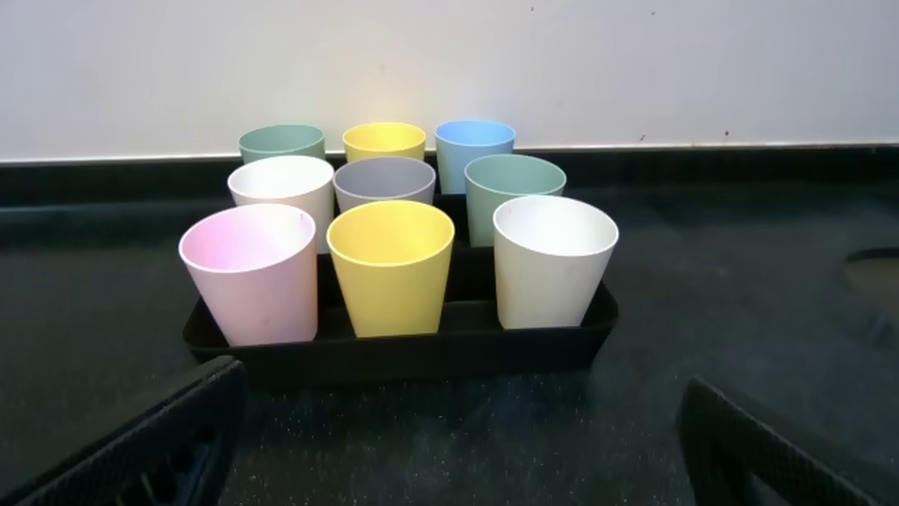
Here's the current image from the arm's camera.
[request] In the real world, how wide is the yellow cup at 391,234?
(A) 87 millimetres
(B) 123 millimetres
(C) 62 millimetres
[reply] (C)
[request] Grasp planning: width of the pink cup at 247,246?
(A) 65 millimetres
(B) 116 millimetres
[reply] (A)
[request] In three-dimensional space, how far apart are the yellow cup at 391,234 and the black tray at 472,349?
(A) 89 millimetres
(B) 54 millimetres
(C) 244 millimetres
(D) 148 millimetres
[reply] (A)
